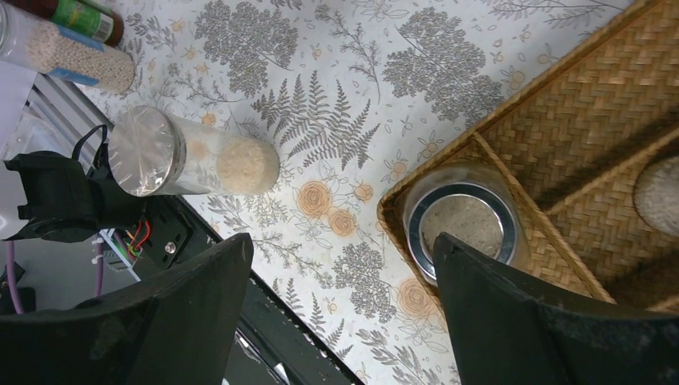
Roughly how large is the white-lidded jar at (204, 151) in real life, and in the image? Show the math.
Real span ≈ 16.0 cm
Endpoints: (109, 151), (275, 151)
Span in pixels = 275 − 109 = 166 px
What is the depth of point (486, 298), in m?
0.094
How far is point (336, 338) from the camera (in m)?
0.366
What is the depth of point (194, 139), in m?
0.273
